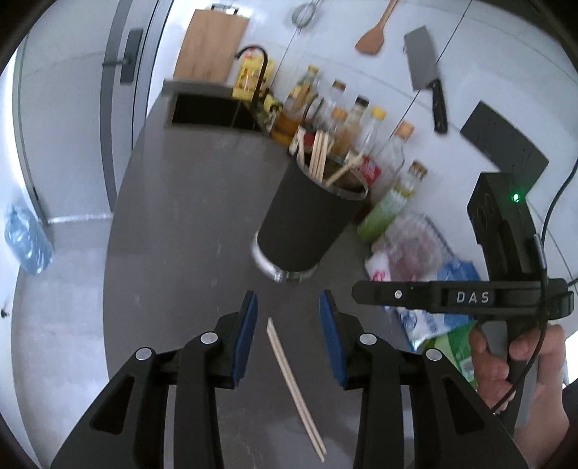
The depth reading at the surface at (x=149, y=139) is 43.8 cm.
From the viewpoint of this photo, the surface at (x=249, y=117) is 77.9 cm away.
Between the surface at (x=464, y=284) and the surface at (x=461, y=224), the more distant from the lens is the surface at (x=461, y=224).
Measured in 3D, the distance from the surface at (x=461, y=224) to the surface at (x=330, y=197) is 29.1 cm.
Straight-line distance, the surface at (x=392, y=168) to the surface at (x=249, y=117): 62.7 cm.
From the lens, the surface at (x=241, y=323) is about 8.7 cm away.
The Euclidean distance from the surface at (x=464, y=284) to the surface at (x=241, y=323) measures 12.5 cm.
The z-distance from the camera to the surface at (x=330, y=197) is 22.7 cm.
